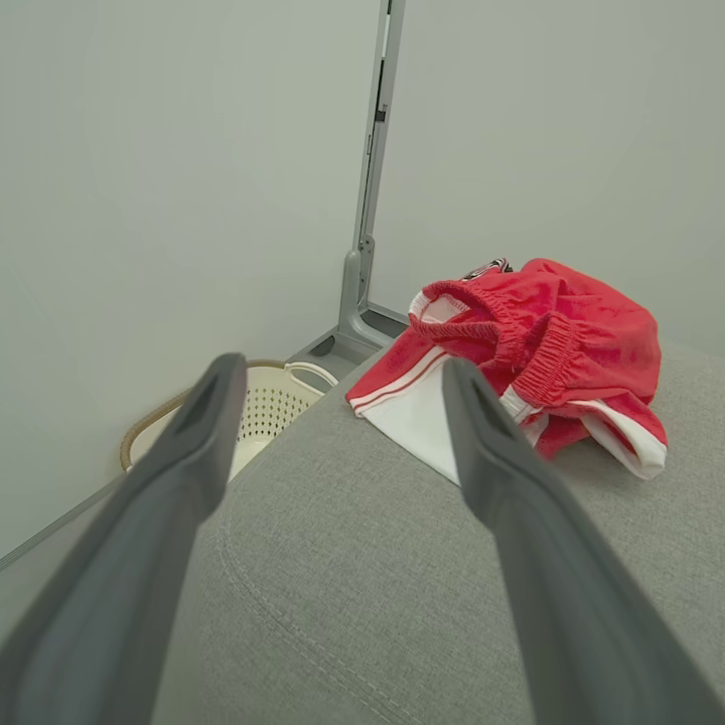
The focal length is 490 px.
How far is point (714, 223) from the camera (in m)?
0.73
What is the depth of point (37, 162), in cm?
42.9
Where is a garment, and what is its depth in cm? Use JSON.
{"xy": [555, 335], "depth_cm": 29.5}
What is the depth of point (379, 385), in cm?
40.3
